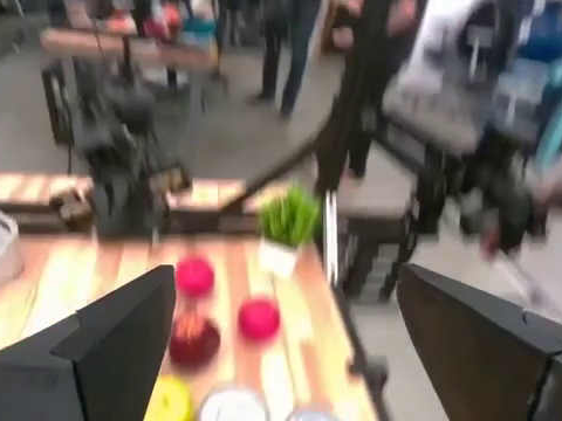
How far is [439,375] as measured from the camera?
0.294ft

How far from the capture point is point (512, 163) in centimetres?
67.7

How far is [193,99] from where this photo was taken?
2964mm

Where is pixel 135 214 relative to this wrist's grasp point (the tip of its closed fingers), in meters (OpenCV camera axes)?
(-0.191, -0.015, 0.366)

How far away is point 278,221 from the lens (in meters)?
0.619

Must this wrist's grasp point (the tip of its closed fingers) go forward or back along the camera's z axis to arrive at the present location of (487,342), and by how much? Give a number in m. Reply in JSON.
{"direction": "back", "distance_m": 0.035}

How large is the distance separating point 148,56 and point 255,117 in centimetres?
157.4

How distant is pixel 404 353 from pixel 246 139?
1.830 meters

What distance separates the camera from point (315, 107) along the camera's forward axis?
3.654m

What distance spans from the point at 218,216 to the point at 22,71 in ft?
12.137

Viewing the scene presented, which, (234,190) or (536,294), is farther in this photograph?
(536,294)

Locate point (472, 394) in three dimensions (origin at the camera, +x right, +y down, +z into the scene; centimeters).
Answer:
(3.9, 3.8, 7.9)

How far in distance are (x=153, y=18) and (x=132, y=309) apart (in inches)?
78.60

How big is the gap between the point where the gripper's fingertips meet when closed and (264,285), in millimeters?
558

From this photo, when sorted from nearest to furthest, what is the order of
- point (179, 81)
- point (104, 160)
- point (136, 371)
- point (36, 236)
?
point (136, 371), point (104, 160), point (36, 236), point (179, 81)

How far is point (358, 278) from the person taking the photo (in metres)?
0.877

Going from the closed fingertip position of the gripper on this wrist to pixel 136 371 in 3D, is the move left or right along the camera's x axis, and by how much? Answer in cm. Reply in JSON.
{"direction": "left", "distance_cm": 3.3}

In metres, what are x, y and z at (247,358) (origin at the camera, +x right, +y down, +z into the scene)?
(-0.048, 0.212, 0.538)

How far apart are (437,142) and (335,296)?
386 millimetres

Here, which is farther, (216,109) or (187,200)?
(216,109)

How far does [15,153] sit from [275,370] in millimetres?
2559

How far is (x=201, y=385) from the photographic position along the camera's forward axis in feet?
1.620

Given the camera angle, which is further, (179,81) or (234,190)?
(179,81)

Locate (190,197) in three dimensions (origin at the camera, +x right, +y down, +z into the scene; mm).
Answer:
(-199, -29, 818)

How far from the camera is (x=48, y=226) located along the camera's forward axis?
2.196ft

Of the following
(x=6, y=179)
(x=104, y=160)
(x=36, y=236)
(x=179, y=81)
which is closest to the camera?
(x=104, y=160)

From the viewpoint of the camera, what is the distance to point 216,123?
116.76 inches
